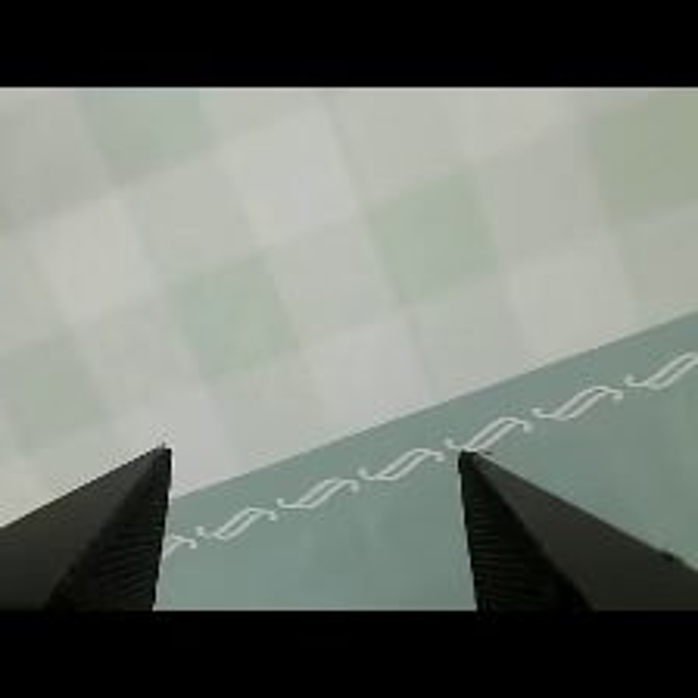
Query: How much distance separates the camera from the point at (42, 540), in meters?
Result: 0.086
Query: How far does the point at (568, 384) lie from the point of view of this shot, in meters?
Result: 0.278
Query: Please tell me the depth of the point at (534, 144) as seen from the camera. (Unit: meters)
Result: 0.255
